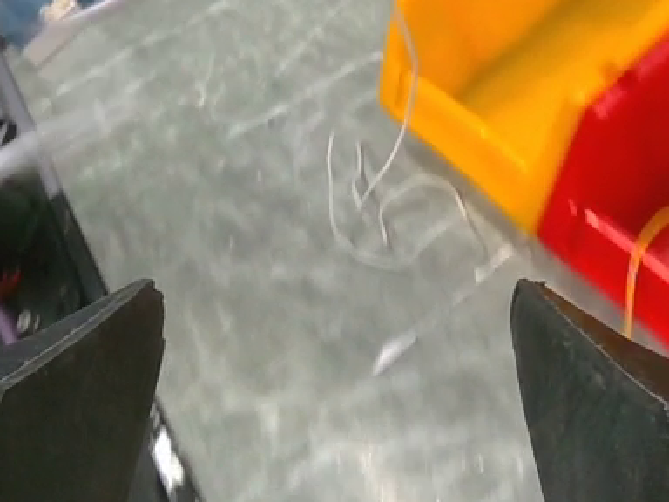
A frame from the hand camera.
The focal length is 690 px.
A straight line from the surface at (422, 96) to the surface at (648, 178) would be 11.1 cm long.
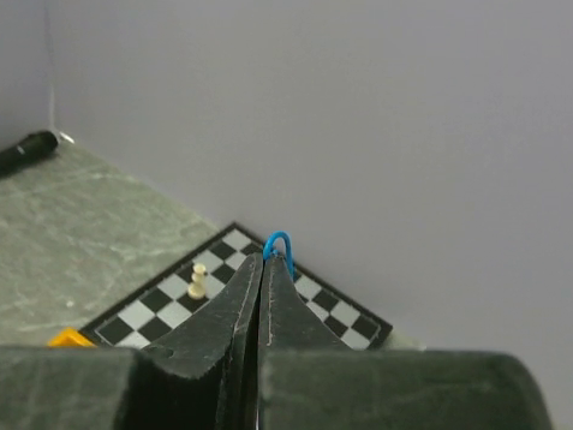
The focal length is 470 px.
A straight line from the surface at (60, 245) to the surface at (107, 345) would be 21.5 cm long.
